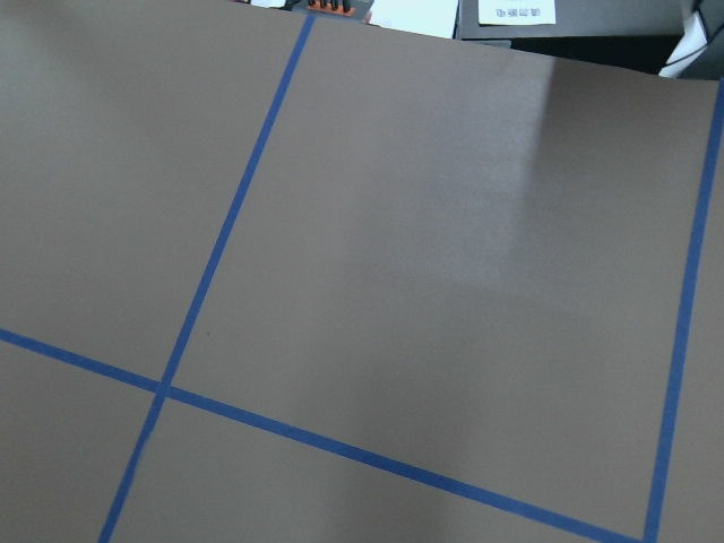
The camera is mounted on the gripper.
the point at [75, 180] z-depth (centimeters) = 52
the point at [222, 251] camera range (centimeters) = 48
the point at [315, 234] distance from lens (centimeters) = 48
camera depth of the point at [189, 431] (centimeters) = 44
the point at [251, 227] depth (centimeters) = 49
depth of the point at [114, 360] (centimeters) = 47
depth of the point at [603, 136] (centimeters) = 47
